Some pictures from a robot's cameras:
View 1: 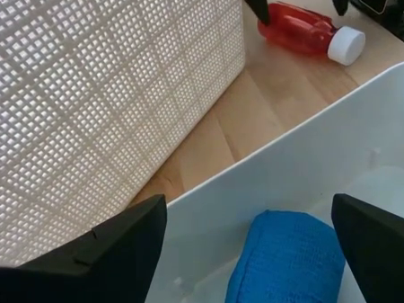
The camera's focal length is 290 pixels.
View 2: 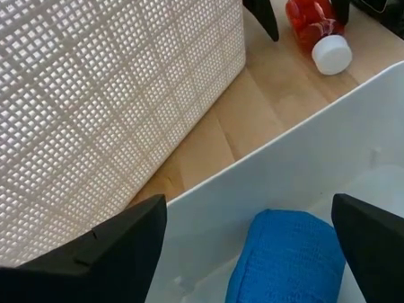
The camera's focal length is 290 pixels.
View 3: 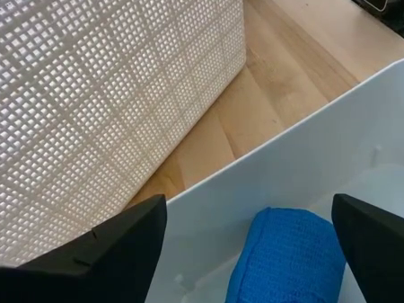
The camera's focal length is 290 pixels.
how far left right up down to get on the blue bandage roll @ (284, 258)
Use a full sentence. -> Depth aside, aligning with the blue bandage roll @ (284, 258) needs a move of 0.017 meters to the right and 0.036 meters down.
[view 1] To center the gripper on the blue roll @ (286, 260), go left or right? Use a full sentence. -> The side of the gripper that the blue roll @ (286, 260) is on is the right.
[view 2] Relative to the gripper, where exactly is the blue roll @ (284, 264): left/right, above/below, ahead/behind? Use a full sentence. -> To bring the fingertips to the blue roll @ (284, 264), the gripper must move 0.017 meters to the right, 0.038 meters down and 0.011 meters forward.
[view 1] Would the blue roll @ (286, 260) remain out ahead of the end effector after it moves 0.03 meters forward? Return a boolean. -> False
